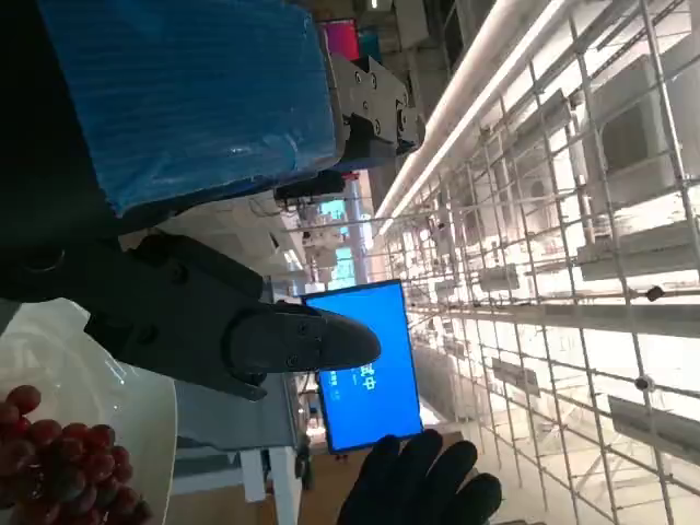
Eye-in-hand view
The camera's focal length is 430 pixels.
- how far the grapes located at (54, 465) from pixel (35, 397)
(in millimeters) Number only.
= 48
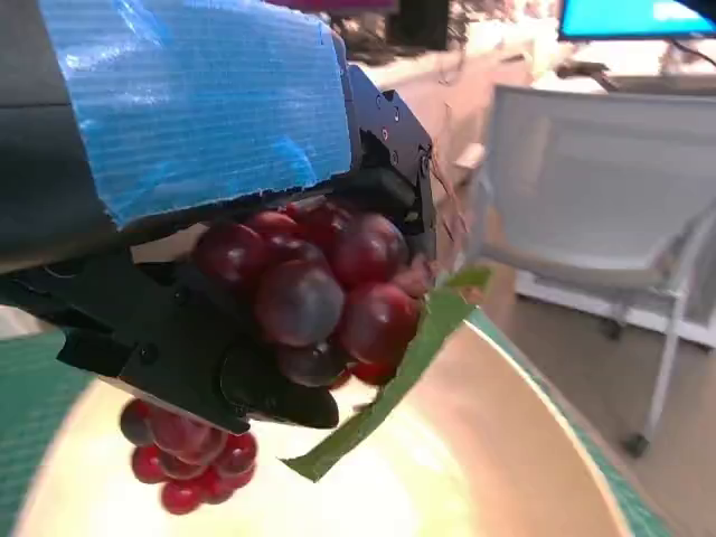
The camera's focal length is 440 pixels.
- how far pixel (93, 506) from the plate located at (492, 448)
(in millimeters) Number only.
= 204
